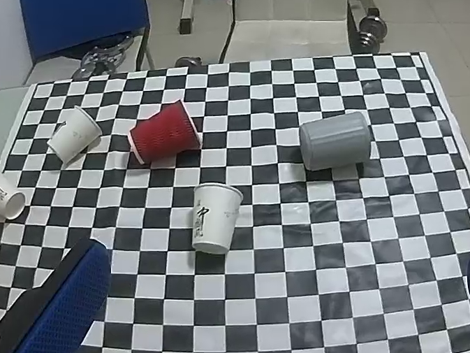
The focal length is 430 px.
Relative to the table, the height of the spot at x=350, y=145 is 6.6 cm.
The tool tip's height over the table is 47.6 cm.
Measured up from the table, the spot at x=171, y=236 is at 0.0 cm.
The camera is 59.6 cm above the table.
